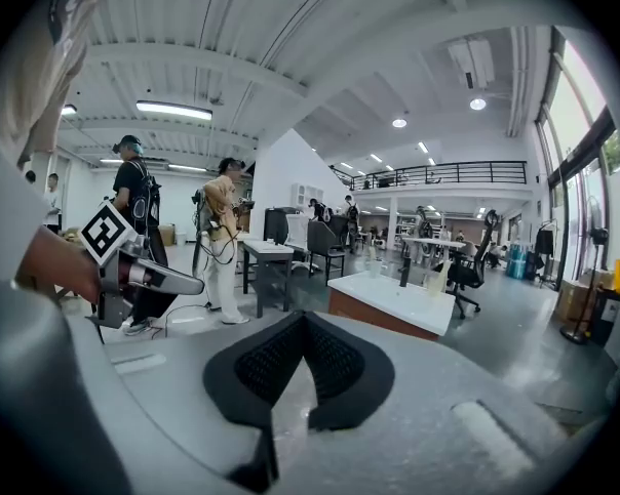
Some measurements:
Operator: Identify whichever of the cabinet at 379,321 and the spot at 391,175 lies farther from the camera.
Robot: It's the spot at 391,175.
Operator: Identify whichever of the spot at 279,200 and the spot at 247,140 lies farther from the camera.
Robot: It's the spot at 279,200.
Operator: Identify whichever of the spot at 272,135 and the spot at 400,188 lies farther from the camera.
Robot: It's the spot at 400,188.
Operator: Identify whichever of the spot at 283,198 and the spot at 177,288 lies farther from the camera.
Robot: It's the spot at 283,198.
